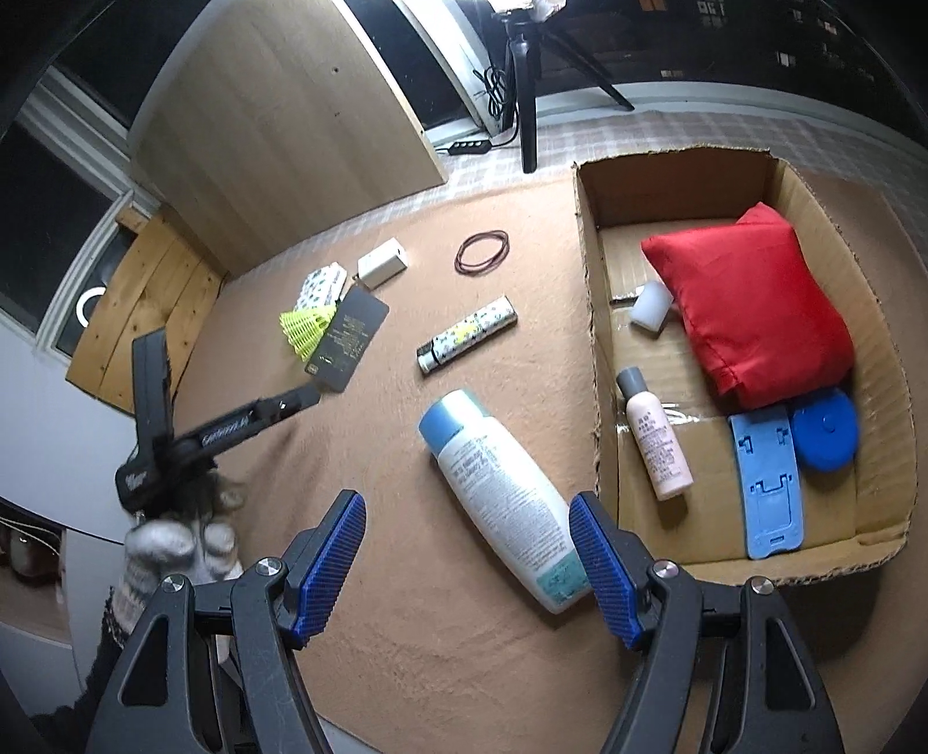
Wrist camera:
Suppose the picture is drawn on a screen starting at its top row. Which shows up first, the white lotion bottle @ [507, 496] or the red pouch?
the red pouch
If you scanned the image starting at its left edge, which would you reach last, the white lotion bottle @ [507, 496] or the small bottle @ [649, 422]?
the small bottle
To crop this photo so the blue lid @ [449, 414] stays in but the red pouch is cut off, which side should I trim from, left or right?
right
Picture this frame reflected across its horizontal center line. On which side of the red pouch, right or left, does the blue lid land?
left
If you spun the picture half a turn, which of the white lotion bottle @ [507, 496] or the red pouch would sit lower in the frame?
the red pouch
Someone mistakenly called the smaller of these two the bigger one. Which did they call bigger, the white lotion bottle @ [507, 496] or the small bottle @ [649, 422]?
the small bottle
